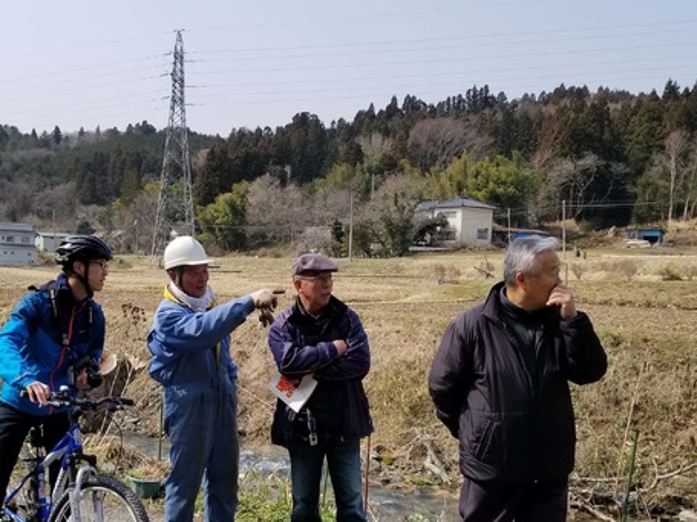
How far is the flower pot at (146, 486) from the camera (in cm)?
628.1
